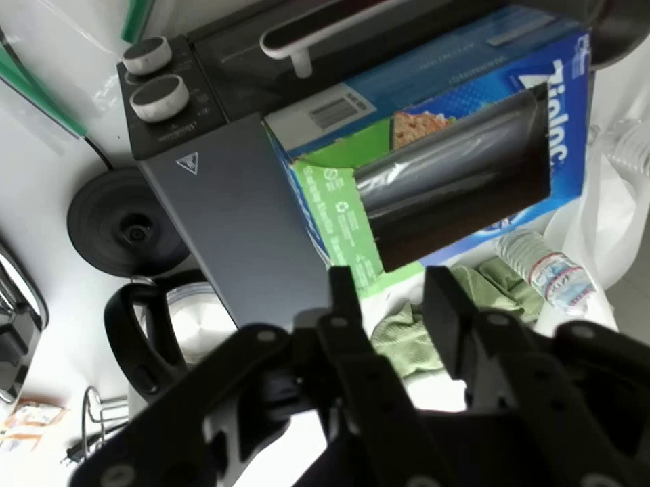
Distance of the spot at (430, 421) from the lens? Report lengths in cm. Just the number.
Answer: 9.4
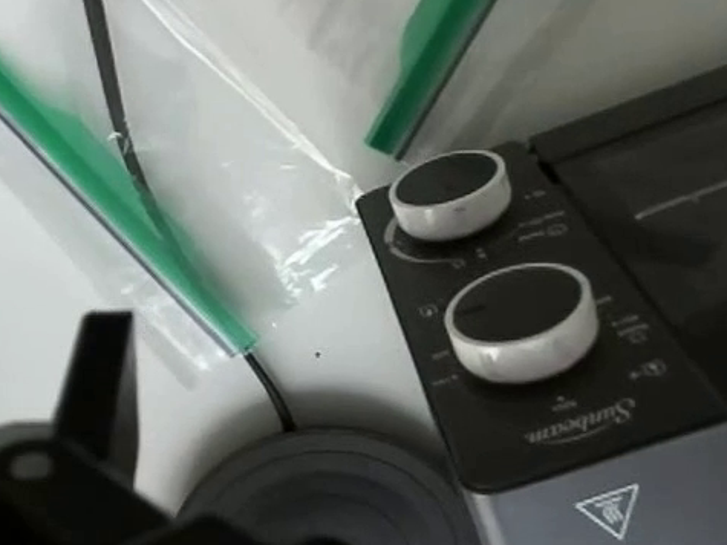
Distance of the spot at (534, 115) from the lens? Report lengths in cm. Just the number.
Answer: 46.9
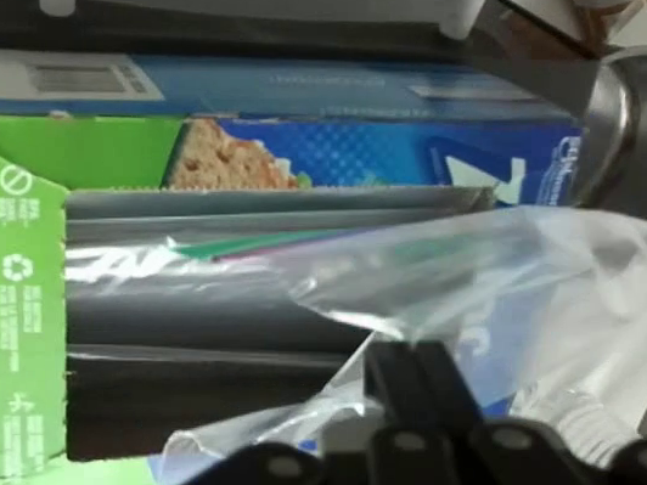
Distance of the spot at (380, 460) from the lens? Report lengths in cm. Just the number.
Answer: 12.1
